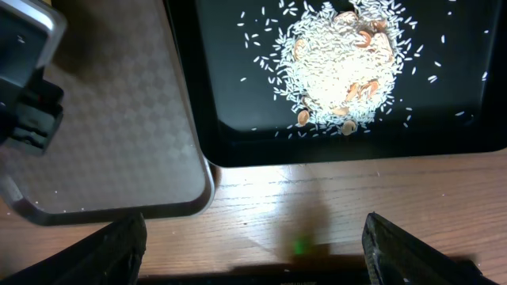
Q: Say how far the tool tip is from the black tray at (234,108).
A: 185 millimetres.
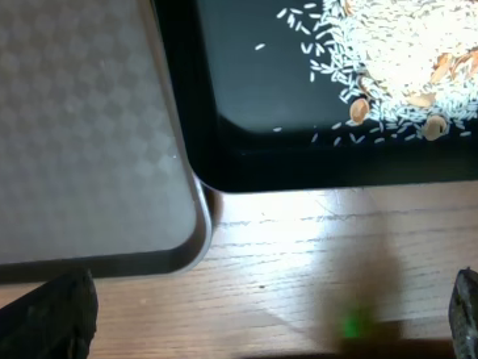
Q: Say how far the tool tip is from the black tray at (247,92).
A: 185 millimetres.
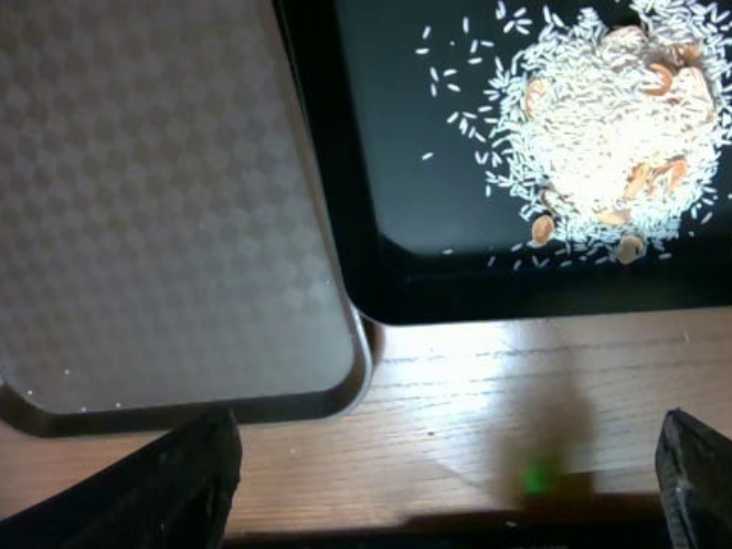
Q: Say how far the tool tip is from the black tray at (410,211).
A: 185 millimetres.
